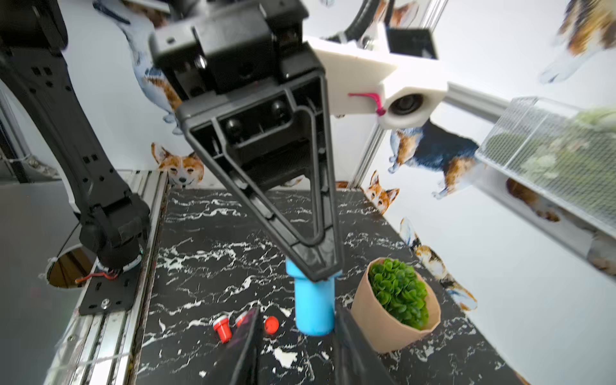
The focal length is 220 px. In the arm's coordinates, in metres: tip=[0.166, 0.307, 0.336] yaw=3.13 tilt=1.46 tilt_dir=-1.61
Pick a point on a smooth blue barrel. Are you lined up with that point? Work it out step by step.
Smooth blue barrel: pixel (315, 295)
Going straight down, the gripper lands at: (300, 317)
Offset right in the image ≈ 0.003 m
Offset up in the image ≈ 0.001 m
Image right, in the arm's axes = (cos(yaw), sin(yaw)) = (cos(3.13), sin(3.13)) = (-1.000, 0.012)
Image up, in the arm's axes = (-sin(yaw), cos(yaw)) = (-0.012, -1.000)
Move = offset right × image right + offset up × image up = 0.003 × (-1.000, 0.012) + 0.001 × (-0.012, -1.000) = (-0.003, -0.001) m
New position = tip + move = (0.166, 0.307) + (-0.003, -0.001) = (0.163, 0.306) m
Length of the move = √((-0.003)² + (-0.001)²) = 0.003 m
Lined up (within 0.02 m)? 0.003 < 0.02, so yes
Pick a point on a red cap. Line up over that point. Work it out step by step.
Red cap: pixel (221, 324)
Going straight down, the gripper lands at: (300, 317)
Offset right in the image ≈ -0.062 m
Offset up in the image ≈ 0.140 m (measured in the arm's xy plane; from this camera angle, the point appears below the landing spot)
Image right, in the arm's axes = (cos(yaw), sin(yaw)) = (cos(3.13), sin(3.13)) = (-1.000, 0.012)
Image up, in the arm's axes = (-sin(yaw), cos(yaw)) = (-0.012, -1.000)
Move = offset right × image right + offset up × image up = -0.062 × (-1.000, 0.012) + 0.140 × (-0.012, -1.000) = (0.060, -0.141) m
New position = tip + move = (0.166, 0.307) + (0.060, -0.141) = (0.226, 0.166) m
Length of the move = √(0.060² + (-0.141)²) = 0.153 m
Lined up before moving (within 0.02 m)? 0.153 ≥ 0.02, so no
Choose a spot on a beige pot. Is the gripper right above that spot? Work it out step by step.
Beige pot: pixel (388, 334)
Going straight down, the gripper lands at: (300, 317)
Offset right in the image ≈ 0.214 m
Offset up in the image ≈ 0.134 m (measured in the arm's xy plane; from this camera angle, the point appears below the landing spot)
Image right, in the arm's axes = (cos(yaw), sin(yaw)) = (cos(3.13), sin(3.13)) = (-1.000, 0.012)
Image up, in the arm's axes = (-sin(yaw), cos(yaw)) = (-0.012, -1.000)
Move = offset right × image right + offset up × image up = 0.214 × (-1.000, 0.012) + 0.134 × (-0.012, -1.000) = (-0.216, -0.131) m
New position = tip + move = (0.166, 0.307) + (-0.216, -0.131) = (-0.050, 0.176) m
Length of the move = √((-0.216)² + (-0.131)²) = 0.253 m
Lined up (within 0.02 m)? 0.253 ≥ 0.02, so no
